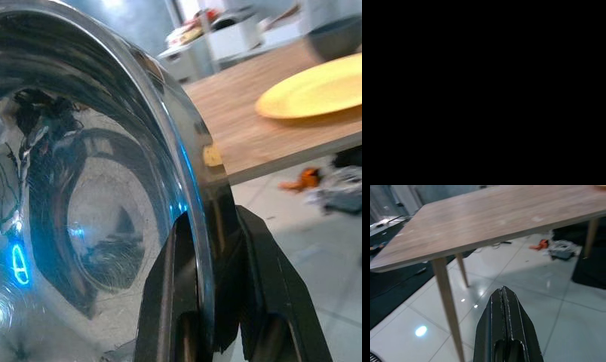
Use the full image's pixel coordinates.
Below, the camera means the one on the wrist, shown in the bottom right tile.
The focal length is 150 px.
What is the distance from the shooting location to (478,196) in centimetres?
73.0

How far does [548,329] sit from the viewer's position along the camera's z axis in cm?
79.6

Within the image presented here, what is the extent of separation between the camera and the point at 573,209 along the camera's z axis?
13.94 inches

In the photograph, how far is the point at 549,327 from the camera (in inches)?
31.51

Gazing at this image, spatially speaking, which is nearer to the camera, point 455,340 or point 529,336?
point 529,336

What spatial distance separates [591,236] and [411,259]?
114.8cm

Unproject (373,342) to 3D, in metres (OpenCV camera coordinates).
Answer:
(-0.717, 0.433, 0.923)

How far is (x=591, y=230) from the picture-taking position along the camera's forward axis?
100.2cm

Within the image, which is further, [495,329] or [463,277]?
[463,277]

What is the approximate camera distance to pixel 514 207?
46.4 centimetres

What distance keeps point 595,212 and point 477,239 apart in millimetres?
260

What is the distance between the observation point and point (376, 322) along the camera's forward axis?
1.05m

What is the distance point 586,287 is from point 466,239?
3.070 ft

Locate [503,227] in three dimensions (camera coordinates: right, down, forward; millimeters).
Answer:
(35, -109, 360)

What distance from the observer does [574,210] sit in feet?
1.14

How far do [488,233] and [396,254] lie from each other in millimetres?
235

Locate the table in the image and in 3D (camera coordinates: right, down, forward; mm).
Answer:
[532, 212], at (118, -162, 399)

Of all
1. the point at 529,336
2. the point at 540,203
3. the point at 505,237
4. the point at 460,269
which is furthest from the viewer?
the point at 460,269
